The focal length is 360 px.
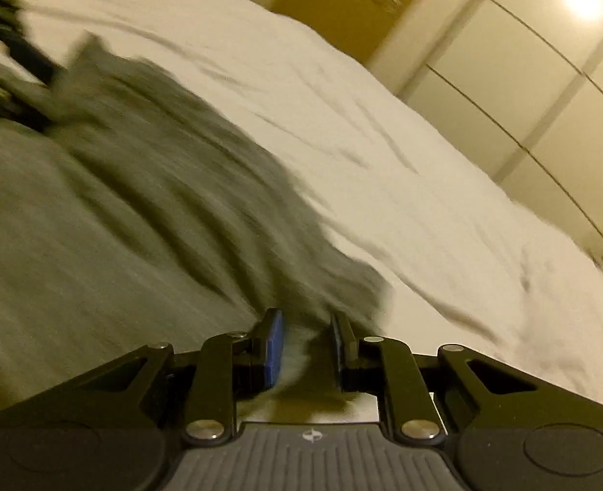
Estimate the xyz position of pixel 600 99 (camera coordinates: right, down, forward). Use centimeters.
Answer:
(170.1, -83.7, 138.3)

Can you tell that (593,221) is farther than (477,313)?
Yes

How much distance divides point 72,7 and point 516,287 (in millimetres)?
791

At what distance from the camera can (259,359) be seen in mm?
88

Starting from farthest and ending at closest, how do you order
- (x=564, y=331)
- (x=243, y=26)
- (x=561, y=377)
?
(x=243, y=26) → (x=564, y=331) → (x=561, y=377)

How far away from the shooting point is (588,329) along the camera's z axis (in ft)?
1.372

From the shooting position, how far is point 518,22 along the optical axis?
1473mm

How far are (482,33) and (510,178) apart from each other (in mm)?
880

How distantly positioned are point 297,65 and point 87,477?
28.10 inches

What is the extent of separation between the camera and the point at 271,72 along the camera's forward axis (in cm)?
55.3

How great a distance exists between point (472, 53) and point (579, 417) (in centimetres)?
219.8

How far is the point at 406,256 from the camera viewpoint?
35.3 centimetres

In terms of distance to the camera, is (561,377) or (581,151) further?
(581,151)

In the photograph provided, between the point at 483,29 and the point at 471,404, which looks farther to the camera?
the point at 483,29

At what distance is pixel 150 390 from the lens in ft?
0.212

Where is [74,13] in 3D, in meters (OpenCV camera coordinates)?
(-0.316, -0.312, 0.338)

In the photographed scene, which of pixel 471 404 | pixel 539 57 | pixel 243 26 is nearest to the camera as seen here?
pixel 471 404

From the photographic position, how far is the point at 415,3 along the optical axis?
66.20 inches

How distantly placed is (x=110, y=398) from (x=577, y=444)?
85mm

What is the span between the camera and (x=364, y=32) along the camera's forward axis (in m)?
1.897

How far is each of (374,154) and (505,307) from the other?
30.2 cm

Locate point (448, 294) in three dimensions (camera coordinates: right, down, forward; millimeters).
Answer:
(150, 51, 342)

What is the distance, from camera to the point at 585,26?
1.267 meters
